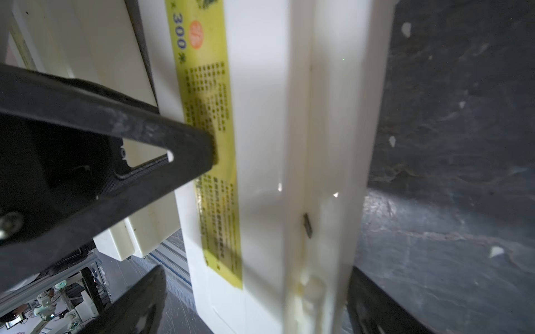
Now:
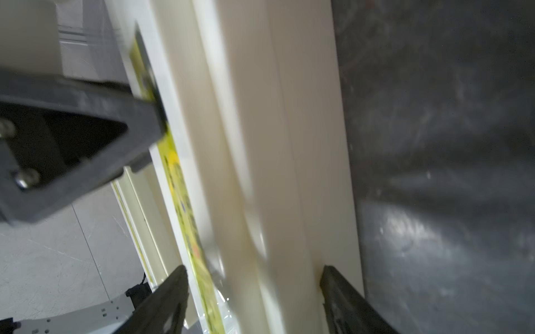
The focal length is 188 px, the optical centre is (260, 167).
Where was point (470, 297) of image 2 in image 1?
out of view
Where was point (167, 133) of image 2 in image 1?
moved
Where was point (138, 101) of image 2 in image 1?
moved
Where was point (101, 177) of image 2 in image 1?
moved
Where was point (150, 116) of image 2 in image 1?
moved
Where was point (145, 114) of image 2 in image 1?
moved
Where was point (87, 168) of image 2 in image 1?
moved
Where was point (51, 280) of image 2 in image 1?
out of view
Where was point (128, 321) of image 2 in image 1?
on the gripper
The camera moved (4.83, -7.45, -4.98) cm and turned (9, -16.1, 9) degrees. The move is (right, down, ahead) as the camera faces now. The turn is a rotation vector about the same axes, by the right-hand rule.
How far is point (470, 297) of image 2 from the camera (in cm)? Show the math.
Same point in image 1: out of view, so can't triangulate
Depth by eye ≈ 9.8 cm
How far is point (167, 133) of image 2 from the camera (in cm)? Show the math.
Same point in image 1: it moved, so can't triangulate
Depth by eye ≈ 8.9 cm
